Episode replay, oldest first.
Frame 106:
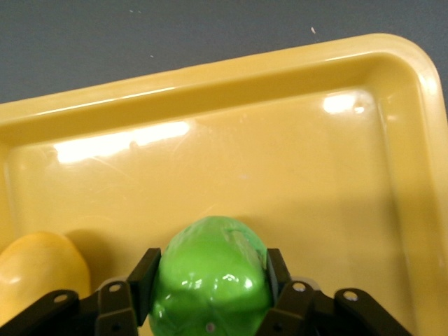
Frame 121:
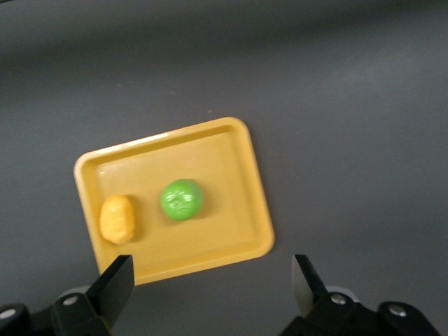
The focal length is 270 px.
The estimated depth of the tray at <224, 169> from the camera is 20.5 inches.
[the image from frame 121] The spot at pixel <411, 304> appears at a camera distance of 20.6 inches.
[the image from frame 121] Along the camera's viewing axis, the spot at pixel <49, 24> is 20.7 inches out.
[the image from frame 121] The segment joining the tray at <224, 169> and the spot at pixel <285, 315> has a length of 12.3 inches.
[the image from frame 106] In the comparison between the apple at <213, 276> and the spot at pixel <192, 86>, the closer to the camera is the apple at <213, 276>.
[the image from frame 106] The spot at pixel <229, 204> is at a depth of 7.9 inches.
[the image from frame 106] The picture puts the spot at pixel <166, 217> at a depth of 8.0 inches.
